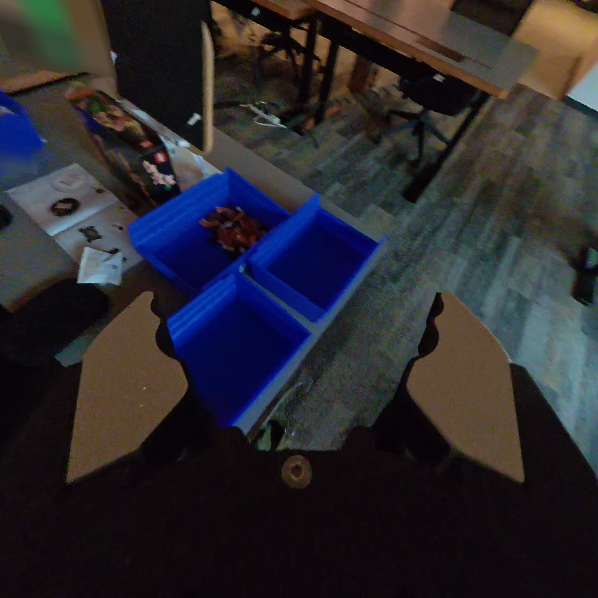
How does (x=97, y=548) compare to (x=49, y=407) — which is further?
(x=49, y=407)

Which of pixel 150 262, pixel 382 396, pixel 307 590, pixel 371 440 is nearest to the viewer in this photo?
pixel 307 590

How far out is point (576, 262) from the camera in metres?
1.815

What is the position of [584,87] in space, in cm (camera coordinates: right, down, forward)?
(326.1, -241.7, 286.9)

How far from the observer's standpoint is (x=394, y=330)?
1378 mm

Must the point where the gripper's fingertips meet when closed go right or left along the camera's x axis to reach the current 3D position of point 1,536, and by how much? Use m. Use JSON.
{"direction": "left", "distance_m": 0.051}

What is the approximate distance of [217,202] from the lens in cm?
67.4

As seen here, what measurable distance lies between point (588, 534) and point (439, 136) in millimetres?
2722

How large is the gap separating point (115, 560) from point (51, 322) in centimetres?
65.4

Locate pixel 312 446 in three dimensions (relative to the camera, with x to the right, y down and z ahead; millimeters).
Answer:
(58, 633, 1074)

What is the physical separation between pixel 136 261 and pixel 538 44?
6365 millimetres

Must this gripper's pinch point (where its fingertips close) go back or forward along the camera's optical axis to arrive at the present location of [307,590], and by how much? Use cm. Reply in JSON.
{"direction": "back", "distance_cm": 10.7}

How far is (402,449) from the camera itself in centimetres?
14.4

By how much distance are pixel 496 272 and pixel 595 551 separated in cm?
206.9

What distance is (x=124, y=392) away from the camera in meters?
0.068

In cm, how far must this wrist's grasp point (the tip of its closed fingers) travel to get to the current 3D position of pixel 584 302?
237.2

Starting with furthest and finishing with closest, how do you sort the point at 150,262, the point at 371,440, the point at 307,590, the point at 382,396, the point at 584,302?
1. the point at 584,302
2. the point at 382,396
3. the point at 150,262
4. the point at 371,440
5. the point at 307,590

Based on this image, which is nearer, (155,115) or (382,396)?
(155,115)

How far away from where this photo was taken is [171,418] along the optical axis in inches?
2.48

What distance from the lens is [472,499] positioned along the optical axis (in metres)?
0.047

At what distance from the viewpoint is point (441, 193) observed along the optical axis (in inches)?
77.08

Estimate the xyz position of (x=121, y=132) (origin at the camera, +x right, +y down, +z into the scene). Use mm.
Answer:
(-366, -343, 518)

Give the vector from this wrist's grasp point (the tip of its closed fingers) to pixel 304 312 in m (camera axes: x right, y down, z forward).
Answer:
(0.015, 0.042, 0.431)

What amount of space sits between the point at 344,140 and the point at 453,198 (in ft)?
3.271

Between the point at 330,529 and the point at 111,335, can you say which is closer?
the point at 330,529

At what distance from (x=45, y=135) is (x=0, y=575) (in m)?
1.124

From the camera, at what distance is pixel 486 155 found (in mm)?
2289
